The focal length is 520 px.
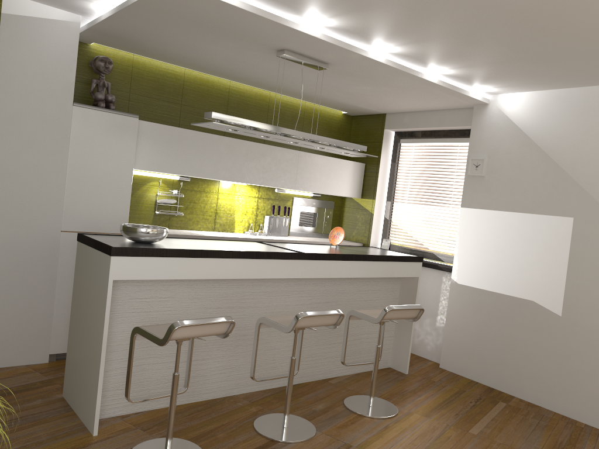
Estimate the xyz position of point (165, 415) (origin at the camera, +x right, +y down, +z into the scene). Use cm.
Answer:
(-89, 128, 347)

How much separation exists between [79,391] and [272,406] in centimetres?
133

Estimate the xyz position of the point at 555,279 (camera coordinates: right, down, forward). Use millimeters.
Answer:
(2195, 474, 4449)

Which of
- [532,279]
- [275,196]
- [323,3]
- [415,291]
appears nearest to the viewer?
[323,3]

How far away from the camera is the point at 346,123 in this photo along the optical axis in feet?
21.5

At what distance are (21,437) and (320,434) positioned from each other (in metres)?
1.80

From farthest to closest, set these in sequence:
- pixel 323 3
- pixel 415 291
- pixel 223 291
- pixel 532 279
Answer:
pixel 415 291, pixel 532 279, pixel 223 291, pixel 323 3

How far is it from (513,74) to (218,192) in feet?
9.94

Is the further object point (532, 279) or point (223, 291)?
point (532, 279)

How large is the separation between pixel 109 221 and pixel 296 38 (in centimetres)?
214

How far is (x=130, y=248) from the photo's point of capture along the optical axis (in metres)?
3.09

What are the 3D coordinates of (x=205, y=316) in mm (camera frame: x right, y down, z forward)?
(-671, 659, 3709)

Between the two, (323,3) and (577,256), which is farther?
(577,256)

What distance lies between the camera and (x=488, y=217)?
4.97 metres

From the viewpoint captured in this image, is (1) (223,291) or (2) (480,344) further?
(2) (480,344)

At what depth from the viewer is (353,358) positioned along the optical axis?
15.6 ft

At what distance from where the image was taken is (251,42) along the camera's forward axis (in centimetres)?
391

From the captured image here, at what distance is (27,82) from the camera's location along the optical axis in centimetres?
384

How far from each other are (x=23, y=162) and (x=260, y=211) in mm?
2593

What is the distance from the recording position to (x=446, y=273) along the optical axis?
5.42m

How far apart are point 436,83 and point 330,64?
0.97m

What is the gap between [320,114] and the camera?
627 cm

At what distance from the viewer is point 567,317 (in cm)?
436
